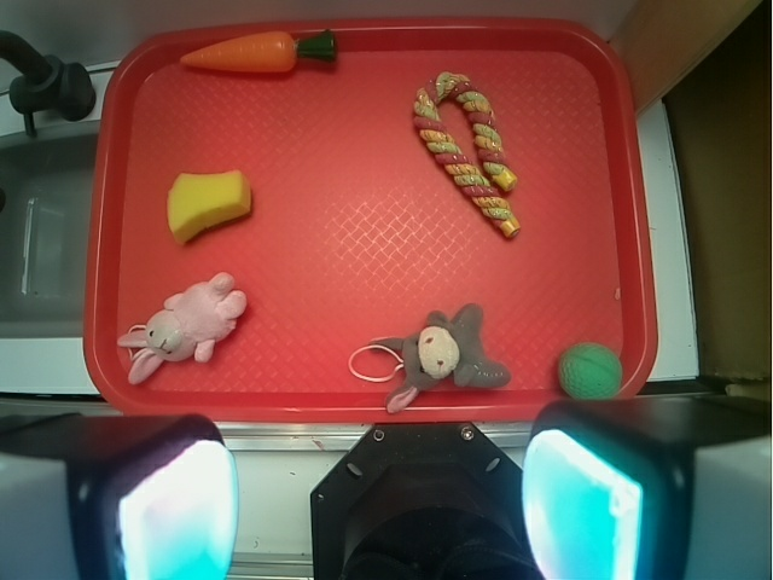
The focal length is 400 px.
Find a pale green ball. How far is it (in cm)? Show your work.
Pixel: (591, 370)
Opposite edges: (558, 370), (622, 370)
Size in pixels = 622 − 558 = 64 px
Physical size ≈ 4.5 cm
Depth = focal length × physical size / size in pixels = 400 × 4.5 / 64 = 28.1 cm
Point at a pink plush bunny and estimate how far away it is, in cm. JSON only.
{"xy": [184, 326], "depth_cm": 29.1}
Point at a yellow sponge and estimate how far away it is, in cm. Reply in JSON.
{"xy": [207, 204], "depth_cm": 30.3}
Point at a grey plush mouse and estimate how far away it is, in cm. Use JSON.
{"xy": [441, 352], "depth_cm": 27.3}
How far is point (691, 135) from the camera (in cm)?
30.3
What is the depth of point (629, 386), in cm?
28.6
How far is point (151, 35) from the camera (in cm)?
32.9
